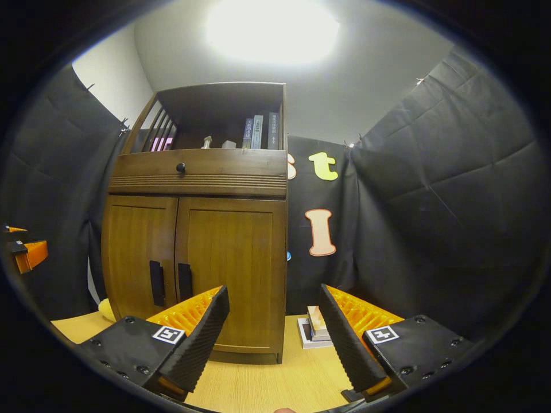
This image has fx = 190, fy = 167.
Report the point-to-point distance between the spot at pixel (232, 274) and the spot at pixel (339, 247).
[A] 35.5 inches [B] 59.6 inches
A
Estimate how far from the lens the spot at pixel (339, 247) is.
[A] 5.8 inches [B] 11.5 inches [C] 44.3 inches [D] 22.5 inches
C
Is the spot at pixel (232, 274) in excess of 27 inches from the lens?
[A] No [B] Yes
A
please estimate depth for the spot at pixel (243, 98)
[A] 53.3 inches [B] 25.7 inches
B
